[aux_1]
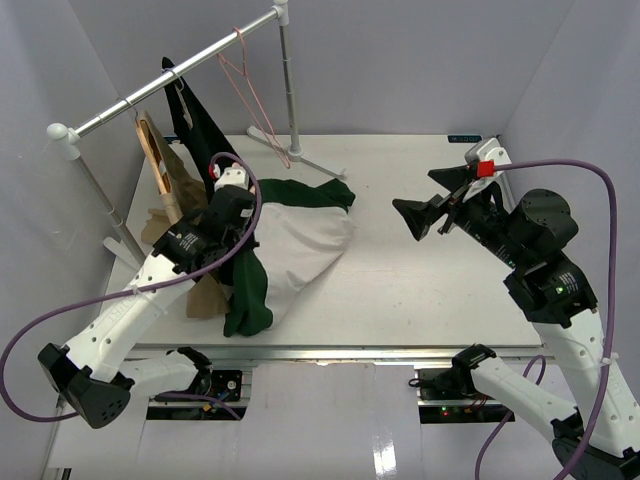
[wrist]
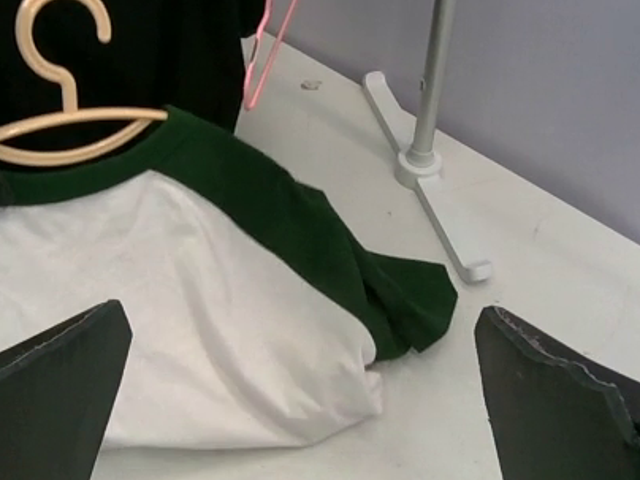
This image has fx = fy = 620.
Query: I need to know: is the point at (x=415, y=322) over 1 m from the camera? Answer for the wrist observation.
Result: No.
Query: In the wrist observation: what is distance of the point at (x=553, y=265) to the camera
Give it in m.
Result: 0.699 m.
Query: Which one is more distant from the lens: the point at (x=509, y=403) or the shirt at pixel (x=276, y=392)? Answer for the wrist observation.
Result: That's the shirt at pixel (x=276, y=392).
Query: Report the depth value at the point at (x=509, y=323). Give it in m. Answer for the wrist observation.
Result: The camera is 0.131 m from the point at (x=509, y=323).
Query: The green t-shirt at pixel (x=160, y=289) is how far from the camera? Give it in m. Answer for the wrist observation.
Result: Somewhere near 0.515 m.
